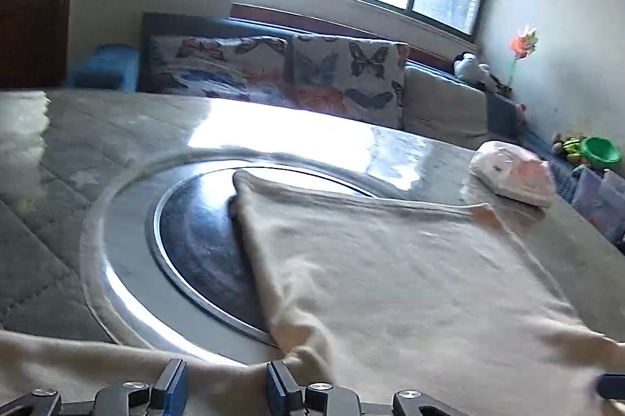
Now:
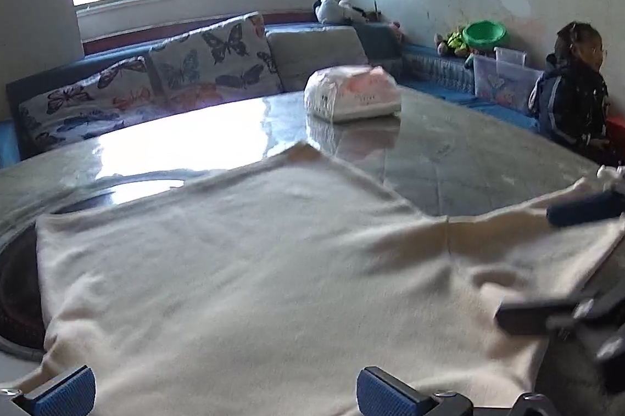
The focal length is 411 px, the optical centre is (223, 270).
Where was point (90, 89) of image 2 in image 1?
[227, 51]
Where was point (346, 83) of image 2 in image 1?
[520, 165]
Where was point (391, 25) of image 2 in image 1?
[518, 106]
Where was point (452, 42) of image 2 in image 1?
[568, 146]
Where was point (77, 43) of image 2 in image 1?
[226, 1]
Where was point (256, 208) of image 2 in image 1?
[455, 256]
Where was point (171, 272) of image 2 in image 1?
[391, 291]
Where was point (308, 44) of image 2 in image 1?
[441, 93]
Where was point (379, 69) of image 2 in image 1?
[544, 163]
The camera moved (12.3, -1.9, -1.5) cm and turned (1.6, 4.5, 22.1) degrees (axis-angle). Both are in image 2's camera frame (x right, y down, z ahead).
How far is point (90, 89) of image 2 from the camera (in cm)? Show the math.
Same point in image 1: (227, 51)
Lens distortion: too large to triangulate
Depth: about 159.7 cm
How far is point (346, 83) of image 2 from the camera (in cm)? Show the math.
Same point in image 1: (520, 165)
Lens distortion: too large to triangulate
Depth: about 49.0 cm
